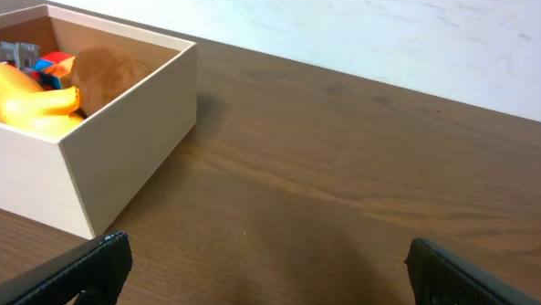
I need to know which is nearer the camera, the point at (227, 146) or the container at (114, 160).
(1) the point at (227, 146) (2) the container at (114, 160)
2
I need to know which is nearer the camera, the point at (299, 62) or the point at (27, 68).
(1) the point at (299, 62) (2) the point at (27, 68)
2
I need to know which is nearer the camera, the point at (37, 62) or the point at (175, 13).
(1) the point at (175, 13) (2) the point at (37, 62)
2
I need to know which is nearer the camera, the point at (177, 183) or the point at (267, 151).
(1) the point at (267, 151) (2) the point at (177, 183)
2
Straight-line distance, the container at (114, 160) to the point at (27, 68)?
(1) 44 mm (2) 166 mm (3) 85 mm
2
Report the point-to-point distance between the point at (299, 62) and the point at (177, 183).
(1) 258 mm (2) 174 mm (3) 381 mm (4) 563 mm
3
